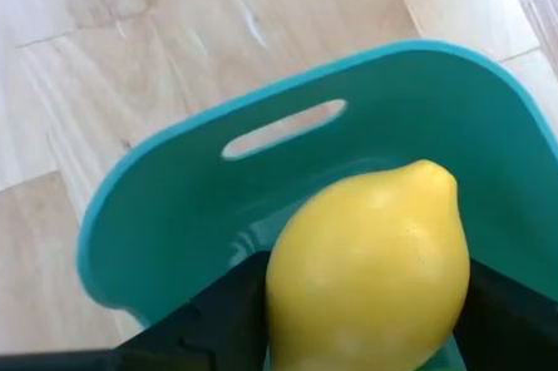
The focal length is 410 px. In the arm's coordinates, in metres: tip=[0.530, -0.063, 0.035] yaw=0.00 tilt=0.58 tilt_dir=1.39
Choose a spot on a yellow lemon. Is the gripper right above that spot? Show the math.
Yellow lemon: at (369, 267)
Going straight down, the gripper lands at: (367, 275)
Error right in the image ≈ -0.006 m
Error up in the image ≈ 0.000 m
Image right, in the arm's axes = (cos(yaw), sin(yaw)) = (cos(0.00), sin(0.00)) = (1.000, 0.000)
Image up, in the arm's axes = (-sin(yaw), cos(yaw)) = (0.000, 1.000)
Move = error right × image right + error up × image up = -0.006 × (1.000, 0.000) + 0.000 × (0.000, 1.000) = (-0.006, 0.000) m
New position = tip + move = (0.530, -0.063) + (-0.006, 0.000) = (0.524, -0.063) m
Distance to move = √((-0.006)² + 0.000²) = 0.006 m
Lined up (within 0.02 m)? 0.006 < 0.02, so yes
